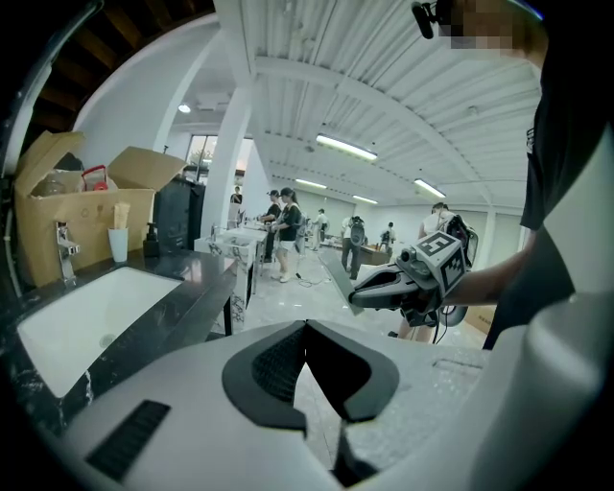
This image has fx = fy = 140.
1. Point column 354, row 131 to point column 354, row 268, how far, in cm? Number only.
266
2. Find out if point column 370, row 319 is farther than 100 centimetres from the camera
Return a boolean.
true
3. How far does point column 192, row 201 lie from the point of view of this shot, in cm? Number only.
138
